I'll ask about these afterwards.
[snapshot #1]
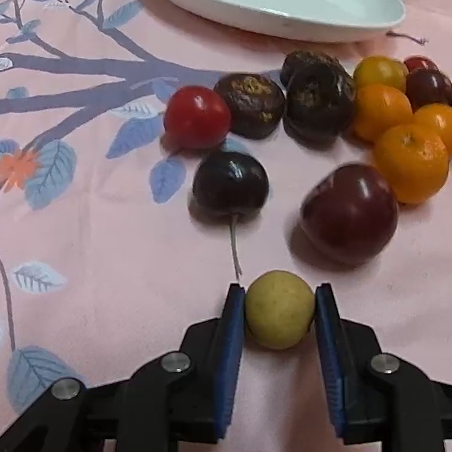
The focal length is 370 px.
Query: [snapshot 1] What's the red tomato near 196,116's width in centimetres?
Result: 3.2
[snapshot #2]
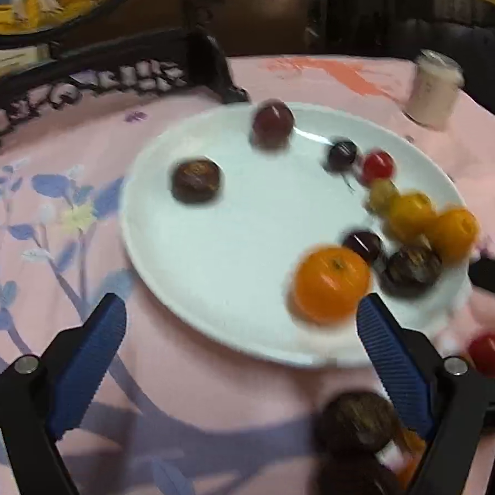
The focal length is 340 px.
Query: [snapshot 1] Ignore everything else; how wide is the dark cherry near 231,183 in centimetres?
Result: 3.0
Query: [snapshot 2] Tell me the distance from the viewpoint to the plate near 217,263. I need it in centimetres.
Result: 21.6
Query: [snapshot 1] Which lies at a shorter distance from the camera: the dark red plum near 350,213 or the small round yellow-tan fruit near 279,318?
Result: small round yellow-tan fruit
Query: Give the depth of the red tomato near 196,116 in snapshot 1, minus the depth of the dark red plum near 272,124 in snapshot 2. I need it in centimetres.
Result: -13.1
